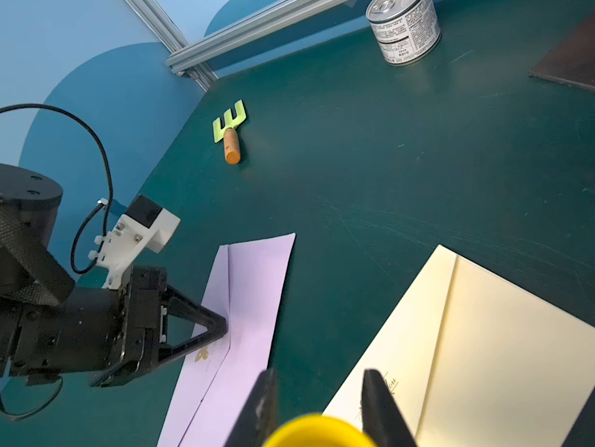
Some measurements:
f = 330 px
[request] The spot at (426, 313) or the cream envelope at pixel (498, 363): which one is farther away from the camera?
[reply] The spot at (426, 313).
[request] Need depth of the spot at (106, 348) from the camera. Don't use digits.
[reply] Twenty-five centimetres.
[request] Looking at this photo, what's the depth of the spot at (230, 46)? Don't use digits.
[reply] Sixty-two centimetres.
